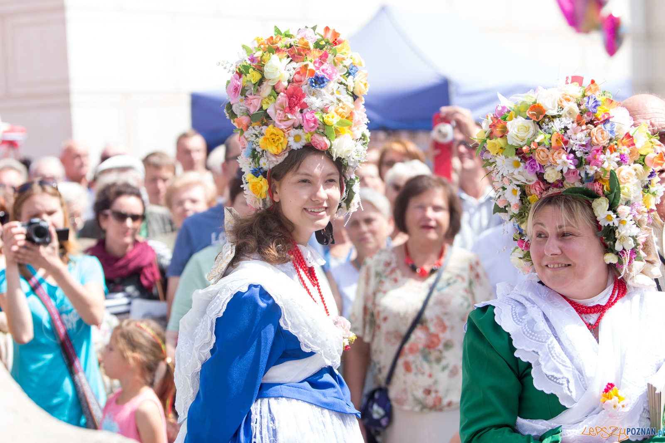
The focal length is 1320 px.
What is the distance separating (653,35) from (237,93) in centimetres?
2176

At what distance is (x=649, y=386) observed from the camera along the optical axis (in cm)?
393

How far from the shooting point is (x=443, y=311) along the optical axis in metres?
7.36

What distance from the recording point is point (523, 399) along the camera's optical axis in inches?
165

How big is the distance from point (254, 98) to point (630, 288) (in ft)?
5.01

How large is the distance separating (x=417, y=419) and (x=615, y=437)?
3319 millimetres

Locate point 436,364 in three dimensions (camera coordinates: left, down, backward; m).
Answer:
(-0.57, 0.78, -7.25)

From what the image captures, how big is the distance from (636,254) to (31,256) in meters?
3.52

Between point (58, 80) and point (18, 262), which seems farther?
point (58, 80)

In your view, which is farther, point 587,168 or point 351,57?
point 351,57

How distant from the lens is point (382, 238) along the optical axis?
29.8 ft

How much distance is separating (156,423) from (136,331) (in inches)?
28.7

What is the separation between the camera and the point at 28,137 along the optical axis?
637 inches

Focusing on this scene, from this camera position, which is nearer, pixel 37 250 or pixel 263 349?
pixel 263 349

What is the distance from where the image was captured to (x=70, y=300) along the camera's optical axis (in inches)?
270

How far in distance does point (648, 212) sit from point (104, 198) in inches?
197

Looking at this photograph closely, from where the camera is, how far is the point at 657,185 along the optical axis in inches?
177

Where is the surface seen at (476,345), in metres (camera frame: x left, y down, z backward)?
(-0.46, 0.40, -4.27)

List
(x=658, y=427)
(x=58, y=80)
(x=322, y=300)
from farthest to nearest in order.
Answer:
1. (x=58, y=80)
2. (x=322, y=300)
3. (x=658, y=427)

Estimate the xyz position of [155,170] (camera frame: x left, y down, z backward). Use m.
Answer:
(1.60, -0.46, -11.91)

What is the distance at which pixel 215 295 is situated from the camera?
14.5 feet

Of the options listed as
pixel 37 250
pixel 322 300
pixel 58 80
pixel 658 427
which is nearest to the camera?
pixel 658 427

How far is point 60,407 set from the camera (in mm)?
6785
